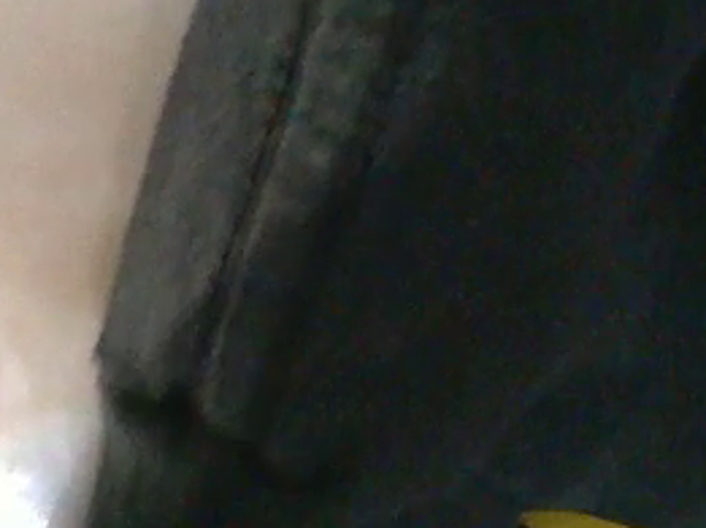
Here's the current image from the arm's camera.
> Now find how far point 71,180 is from point 472,518.
1) 2.1 cm 2) 5.6 cm 3) 9.2 cm 4) 3.4 cm
2) 5.6 cm
> Need depth of point 96,385 from the camera.
1) 10.6 cm 2) 5.4 cm
1) 10.6 cm
> What depth does the camera see point 472,518 at?
1) 19.8 cm 2) 11.8 cm
2) 11.8 cm
